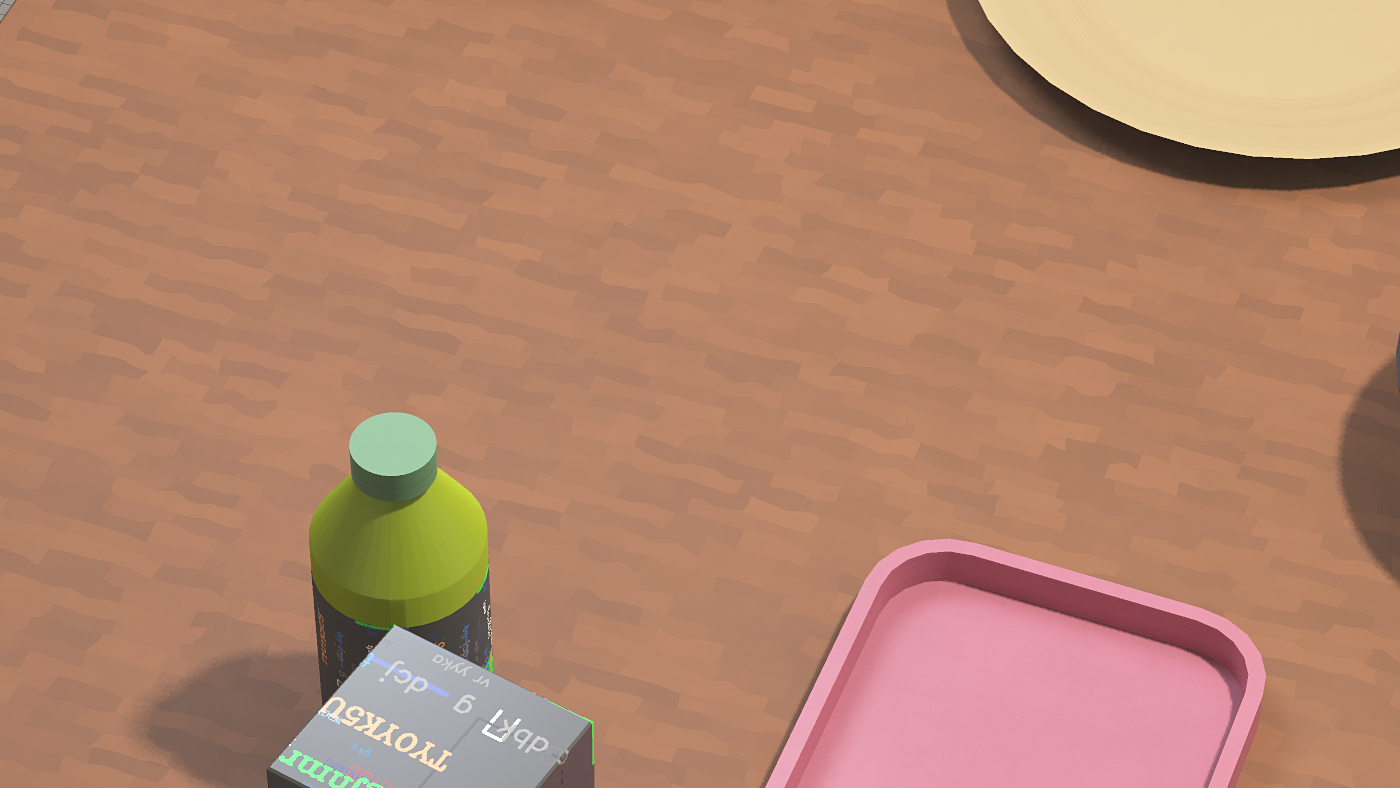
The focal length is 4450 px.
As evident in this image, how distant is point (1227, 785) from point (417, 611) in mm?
298

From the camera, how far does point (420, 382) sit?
1755 mm

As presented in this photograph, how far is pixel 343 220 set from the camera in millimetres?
1818

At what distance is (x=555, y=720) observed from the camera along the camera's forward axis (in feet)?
4.52

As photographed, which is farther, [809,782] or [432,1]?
[432,1]

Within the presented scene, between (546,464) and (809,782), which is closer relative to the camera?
(809,782)

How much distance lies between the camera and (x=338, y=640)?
1.57 metres

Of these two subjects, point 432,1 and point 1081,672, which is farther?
point 432,1

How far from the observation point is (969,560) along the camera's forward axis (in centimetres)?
167.1

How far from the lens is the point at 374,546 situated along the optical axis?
5.037 ft

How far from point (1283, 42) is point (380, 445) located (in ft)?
1.76

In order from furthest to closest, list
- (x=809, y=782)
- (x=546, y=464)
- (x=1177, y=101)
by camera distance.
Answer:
(x=1177, y=101), (x=546, y=464), (x=809, y=782)

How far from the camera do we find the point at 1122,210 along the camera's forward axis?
1826 mm

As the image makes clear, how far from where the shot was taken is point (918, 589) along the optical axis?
1679 mm

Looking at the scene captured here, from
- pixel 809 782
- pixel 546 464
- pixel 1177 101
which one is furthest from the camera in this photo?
pixel 1177 101

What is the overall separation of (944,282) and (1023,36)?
0.13 meters

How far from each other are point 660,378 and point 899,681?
18.2 cm

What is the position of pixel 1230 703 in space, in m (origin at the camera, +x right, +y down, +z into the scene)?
(0.196, 0.114, 1.641)

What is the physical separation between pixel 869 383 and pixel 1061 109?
18.1cm

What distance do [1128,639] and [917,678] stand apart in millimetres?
82

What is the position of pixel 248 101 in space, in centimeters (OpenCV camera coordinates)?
(-19.0, -12.3, 186.7)

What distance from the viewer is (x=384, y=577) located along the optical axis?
5.044 feet

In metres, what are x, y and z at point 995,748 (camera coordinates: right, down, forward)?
(0.108, 0.130, 1.626)
